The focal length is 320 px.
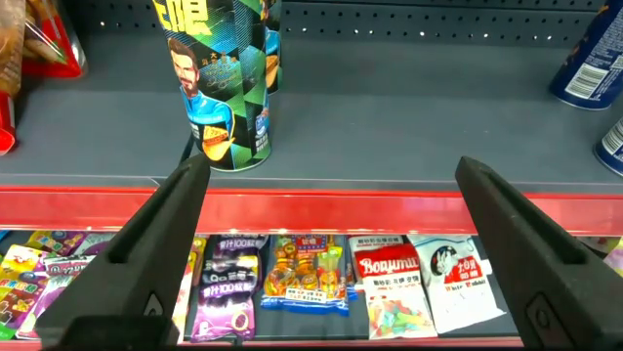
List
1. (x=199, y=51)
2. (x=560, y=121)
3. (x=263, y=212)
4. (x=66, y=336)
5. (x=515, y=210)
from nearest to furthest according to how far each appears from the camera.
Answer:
(x=66, y=336), (x=515, y=210), (x=199, y=51), (x=263, y=212), (x=560, y=121)

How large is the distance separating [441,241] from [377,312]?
20.3cm

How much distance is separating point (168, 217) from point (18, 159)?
0.962 ft

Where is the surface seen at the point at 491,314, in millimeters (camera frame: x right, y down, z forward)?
(348, 269, 616)

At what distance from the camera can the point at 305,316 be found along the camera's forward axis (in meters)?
0.591

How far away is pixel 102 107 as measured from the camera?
0.342 m

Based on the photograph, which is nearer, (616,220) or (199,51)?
(199,51)

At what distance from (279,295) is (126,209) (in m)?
0.385

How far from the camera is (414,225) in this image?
0.921 ft

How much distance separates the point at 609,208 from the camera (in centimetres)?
28.5

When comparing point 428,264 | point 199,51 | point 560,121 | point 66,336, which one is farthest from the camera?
point 428,264

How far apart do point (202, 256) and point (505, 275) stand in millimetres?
640

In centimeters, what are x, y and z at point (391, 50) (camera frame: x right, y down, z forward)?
(11.5, -18.1, 46.7)

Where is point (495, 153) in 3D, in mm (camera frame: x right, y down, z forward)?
(180, -22, 314)

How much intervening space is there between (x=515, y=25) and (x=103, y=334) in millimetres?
595

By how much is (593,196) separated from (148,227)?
0.352m

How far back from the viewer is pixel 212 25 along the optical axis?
19.8 centimetres

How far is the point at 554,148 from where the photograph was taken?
0.324m

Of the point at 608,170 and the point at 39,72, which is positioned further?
the point at 39,72

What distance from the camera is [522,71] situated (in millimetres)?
439

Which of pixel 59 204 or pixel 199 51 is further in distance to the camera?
pixel 59 204

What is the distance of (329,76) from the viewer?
1.333 feet

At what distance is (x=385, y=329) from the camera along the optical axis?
1.916ft
